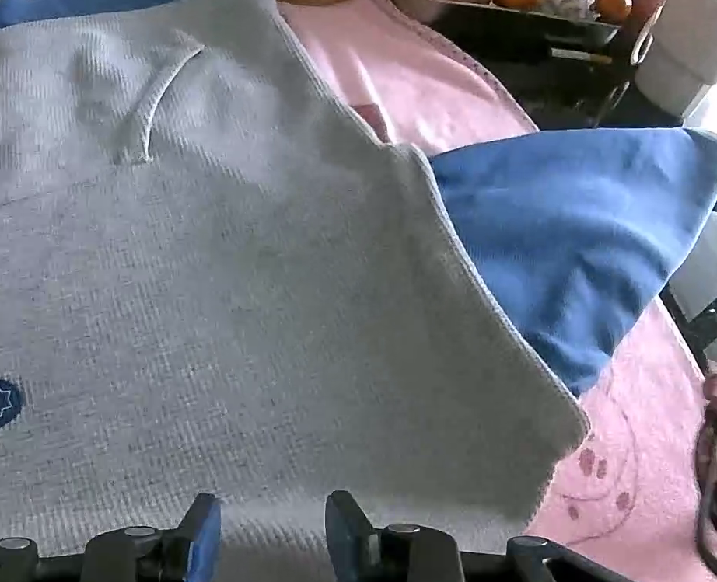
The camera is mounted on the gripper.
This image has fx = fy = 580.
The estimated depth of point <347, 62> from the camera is 36.7 centimetres.
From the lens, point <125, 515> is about 17.9 centimetres away.
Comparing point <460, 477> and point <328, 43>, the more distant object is point <328, 43>.
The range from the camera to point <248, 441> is 20.7 centimetres.
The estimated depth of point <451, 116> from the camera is 35.3 centimetres.
